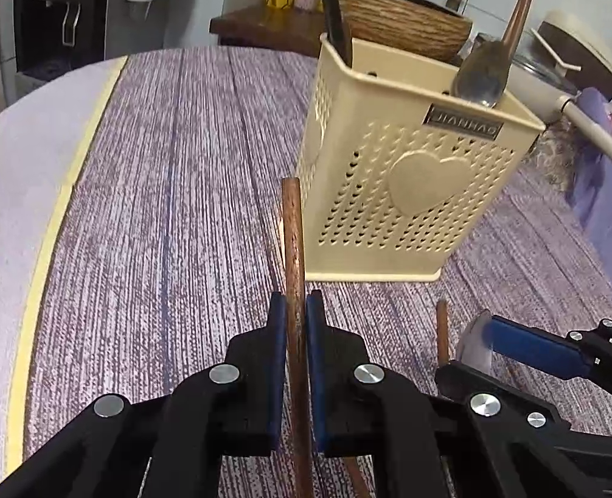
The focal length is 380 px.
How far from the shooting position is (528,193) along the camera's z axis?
0.460m

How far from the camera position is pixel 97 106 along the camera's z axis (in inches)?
13.97

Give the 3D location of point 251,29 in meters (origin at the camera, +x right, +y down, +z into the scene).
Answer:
(-0.119, -0.478, 0.711)

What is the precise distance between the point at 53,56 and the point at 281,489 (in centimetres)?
94.9

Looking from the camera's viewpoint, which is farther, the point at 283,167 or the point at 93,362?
the point at 283,167

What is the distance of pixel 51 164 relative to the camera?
27.8 cm

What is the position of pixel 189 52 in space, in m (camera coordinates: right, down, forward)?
(-0.187, -0.311, 0.517)

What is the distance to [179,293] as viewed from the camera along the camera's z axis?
23.5cm

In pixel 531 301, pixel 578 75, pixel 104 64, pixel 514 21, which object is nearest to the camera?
pixel 514 21

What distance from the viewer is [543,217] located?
0.424 meters

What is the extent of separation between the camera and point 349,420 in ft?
0.240

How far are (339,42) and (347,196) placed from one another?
0.089 m

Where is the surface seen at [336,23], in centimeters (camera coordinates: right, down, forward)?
(1.7, -12.0, 17.3)

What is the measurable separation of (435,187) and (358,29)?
2.153ft

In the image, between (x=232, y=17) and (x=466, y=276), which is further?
(x=232, y=17)

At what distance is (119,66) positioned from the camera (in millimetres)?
430

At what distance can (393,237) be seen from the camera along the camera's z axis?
252 mm

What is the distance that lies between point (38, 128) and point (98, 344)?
0.266 m

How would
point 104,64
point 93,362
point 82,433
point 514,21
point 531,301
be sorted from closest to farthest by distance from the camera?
1. point 82,433
2. point 93,362
3. point 514,21
4. point 531,301
5. point 104,64

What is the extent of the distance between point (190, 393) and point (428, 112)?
168 millimetres

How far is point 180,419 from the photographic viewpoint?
6.7 centimetres

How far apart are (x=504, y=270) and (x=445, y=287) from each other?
0.278 ft

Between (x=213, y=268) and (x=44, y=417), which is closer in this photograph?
(x=44, y=417)
